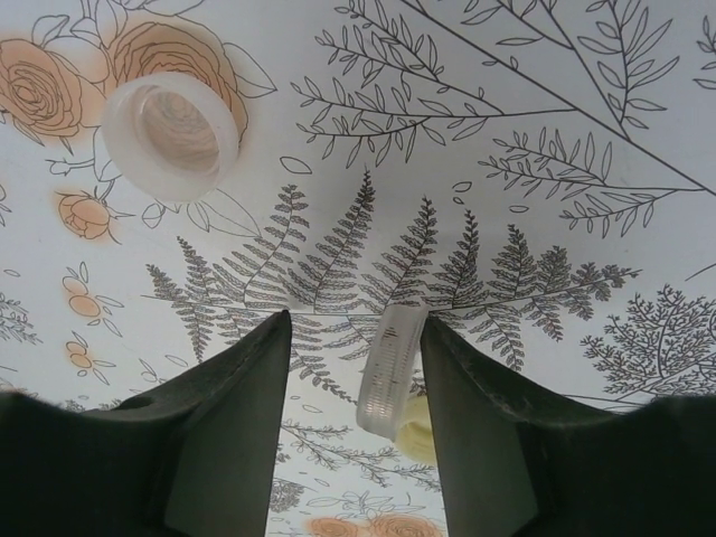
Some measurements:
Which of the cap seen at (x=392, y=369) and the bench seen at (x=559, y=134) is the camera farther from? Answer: the cap
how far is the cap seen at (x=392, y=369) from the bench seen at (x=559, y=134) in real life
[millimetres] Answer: about 78 mm
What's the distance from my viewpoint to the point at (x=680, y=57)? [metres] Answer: about 0.095 m
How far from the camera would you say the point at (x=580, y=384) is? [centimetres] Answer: about 15.6 cm
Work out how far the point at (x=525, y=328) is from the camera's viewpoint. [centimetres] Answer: about 14.5 cm
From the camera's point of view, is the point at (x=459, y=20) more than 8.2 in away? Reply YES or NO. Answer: NO
